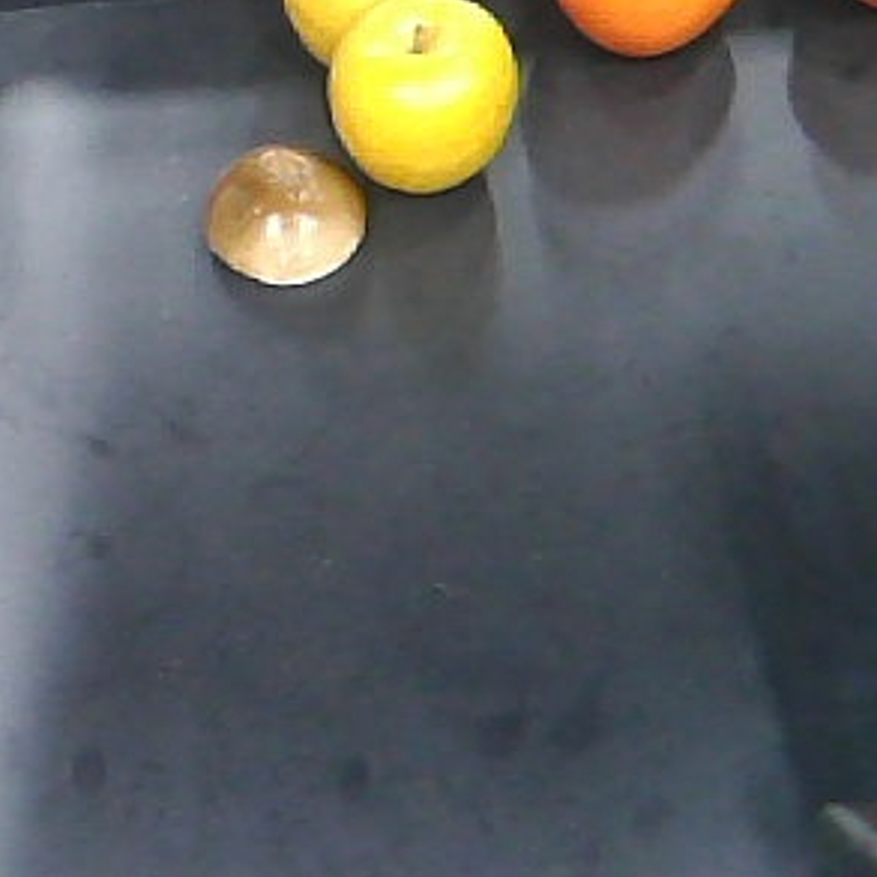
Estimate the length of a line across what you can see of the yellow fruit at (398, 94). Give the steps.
Actual size: about 7.7 cm
Endpoints: (330, 94), (516, 94)
Size in the image = 516 - 330 = 186 px
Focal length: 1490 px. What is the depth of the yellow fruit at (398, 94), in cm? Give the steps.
Distance = focal length * actual size / size in the image = 1490 * 7.7 / 186 = 61.7 cm
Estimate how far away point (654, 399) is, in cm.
58.0
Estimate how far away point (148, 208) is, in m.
0.661
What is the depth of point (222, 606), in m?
0.539
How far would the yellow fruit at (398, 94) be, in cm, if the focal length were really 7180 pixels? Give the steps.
Distance = focal length * actual size / size in the image = 7180 * 7.7 / 186 = 297.2 cm
